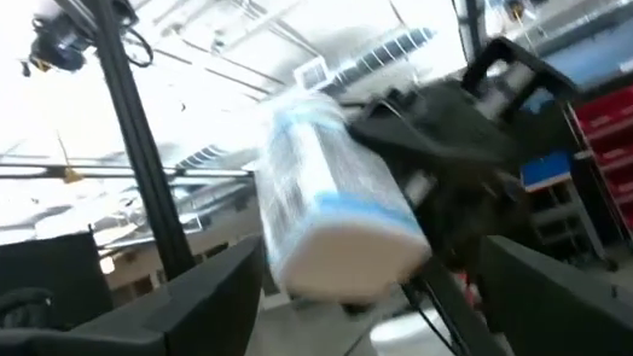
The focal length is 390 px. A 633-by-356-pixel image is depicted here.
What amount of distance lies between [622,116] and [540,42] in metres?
1.500

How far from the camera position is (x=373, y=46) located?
4.105 meters

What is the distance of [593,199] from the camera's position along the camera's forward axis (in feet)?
11.606

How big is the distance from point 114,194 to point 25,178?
2.593 feet

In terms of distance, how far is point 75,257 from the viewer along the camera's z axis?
6.917 feet

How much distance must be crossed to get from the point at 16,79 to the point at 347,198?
3522 mm

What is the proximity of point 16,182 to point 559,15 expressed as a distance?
579.3 centimetres

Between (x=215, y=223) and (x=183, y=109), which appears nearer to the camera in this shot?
(x=183, y=109)

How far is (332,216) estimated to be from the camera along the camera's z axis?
14.4 centimetres

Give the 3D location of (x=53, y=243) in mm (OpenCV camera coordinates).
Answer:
(-1365, 340, 2062)

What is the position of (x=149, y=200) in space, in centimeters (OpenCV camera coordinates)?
(-23.9, 3.3, 56.5)

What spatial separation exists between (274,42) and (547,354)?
385.4 centimetres

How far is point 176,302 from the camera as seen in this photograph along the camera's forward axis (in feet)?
0.222

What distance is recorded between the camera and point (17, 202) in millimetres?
3703

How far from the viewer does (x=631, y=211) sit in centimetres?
335.4

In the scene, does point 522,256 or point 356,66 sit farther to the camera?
point 356,66

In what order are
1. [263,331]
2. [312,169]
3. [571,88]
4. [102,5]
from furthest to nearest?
[263,331], [102,5], [571,88], [312,169]

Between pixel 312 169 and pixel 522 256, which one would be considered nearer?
pixel 522 256

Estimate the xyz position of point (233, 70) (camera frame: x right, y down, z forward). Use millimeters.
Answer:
(-793, -1037, 3805)

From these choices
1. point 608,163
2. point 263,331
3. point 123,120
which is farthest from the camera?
point 263,331

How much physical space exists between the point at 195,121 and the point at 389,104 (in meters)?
4.210

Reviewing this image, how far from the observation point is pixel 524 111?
0.213 meters

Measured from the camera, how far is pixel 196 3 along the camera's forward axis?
117.53 inches
